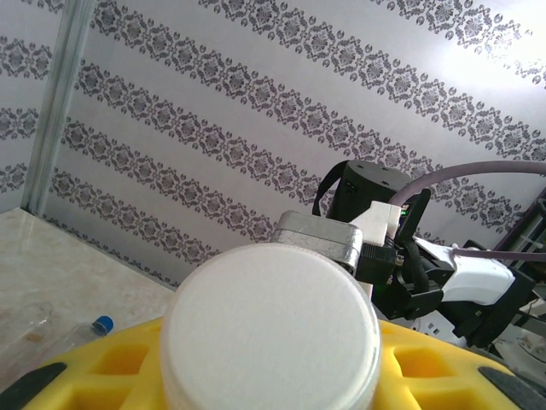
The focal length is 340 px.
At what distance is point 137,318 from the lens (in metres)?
0.654

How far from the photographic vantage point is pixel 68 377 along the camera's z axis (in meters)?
0.058

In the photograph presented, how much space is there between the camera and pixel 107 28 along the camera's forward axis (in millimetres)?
692

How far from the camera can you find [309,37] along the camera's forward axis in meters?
0.639

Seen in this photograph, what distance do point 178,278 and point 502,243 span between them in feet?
2.419

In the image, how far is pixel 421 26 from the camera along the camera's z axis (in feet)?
1.990

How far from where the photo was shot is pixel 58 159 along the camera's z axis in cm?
80.0

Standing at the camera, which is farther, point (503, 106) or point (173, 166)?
point (173, 166)

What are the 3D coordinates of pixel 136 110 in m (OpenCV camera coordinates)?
(-0.287, -0.213, 0.735)

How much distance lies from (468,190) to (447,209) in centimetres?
5.6

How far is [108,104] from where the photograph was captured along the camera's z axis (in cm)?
74.0

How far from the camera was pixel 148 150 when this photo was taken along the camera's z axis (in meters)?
0.759

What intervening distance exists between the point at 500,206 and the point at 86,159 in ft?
3.015

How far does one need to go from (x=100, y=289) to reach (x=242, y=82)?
0.510 m

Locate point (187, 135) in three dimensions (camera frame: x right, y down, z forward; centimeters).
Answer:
(-17.5, -15.8, 73.4)

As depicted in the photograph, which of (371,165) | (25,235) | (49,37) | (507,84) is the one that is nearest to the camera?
(371,165)

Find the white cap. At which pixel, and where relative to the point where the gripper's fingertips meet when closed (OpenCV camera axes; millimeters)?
(271, 329), offset (0, -14, -39)

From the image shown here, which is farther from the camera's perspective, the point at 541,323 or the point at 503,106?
the point at 541,323
